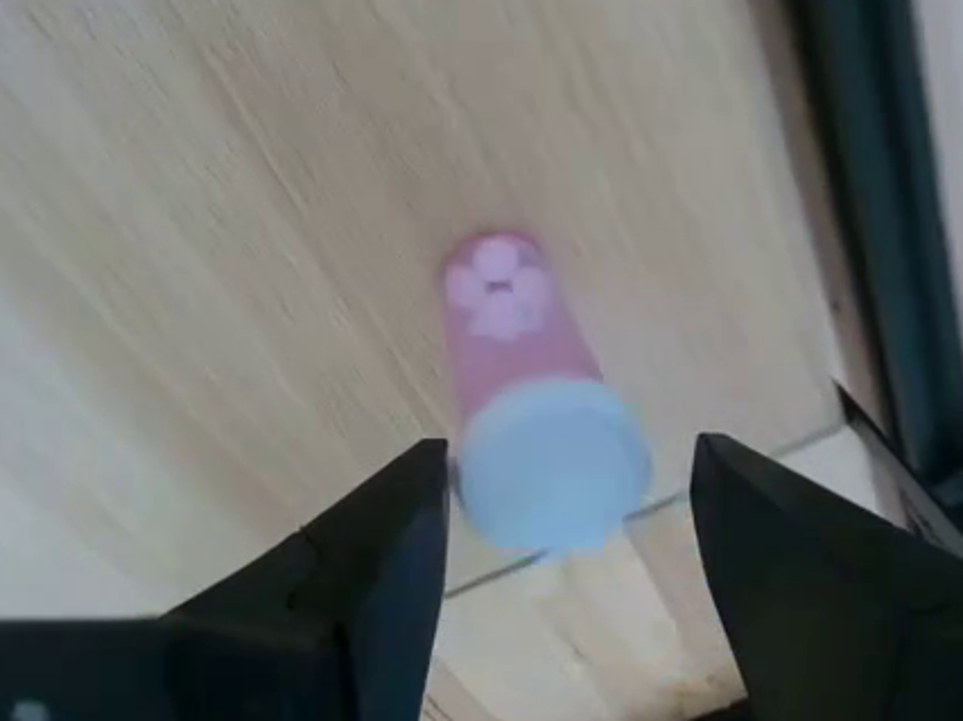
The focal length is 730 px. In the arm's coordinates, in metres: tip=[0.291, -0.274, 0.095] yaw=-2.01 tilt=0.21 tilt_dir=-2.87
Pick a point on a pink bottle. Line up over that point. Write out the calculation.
Pink bottle: at (530, 394)
Where the gripper would land: (570, 467)
Gap right in the picture ≈ -0.007 m
Gap up in the picture ≈ 0.015 m
Picture right, in the arm's axes = (cos(yaw), sin(yaw)) = (cos(-2.01), sin(-2.01)) = (-0.425, -0.905)
Picture up, in the arm's axes = (-sin(yaw), cos(yaw)) = (0.905, -0.425)
Move = gap right × picture right + gap up × picture up = -0.007 × (-0.425, -0.905) + 0.015 × (0.905, -0.425) = (0.017, 0.000) m
Goal = tip + move = (0.291, -0.274) + (0.017, 0.000) = (0.308, -0.274) m
Length of the move = √(0.017² + 0.000²) = 0.017 m
Lined up to begin with (within 0.02 m)? 0.017 < 0.02, so yes
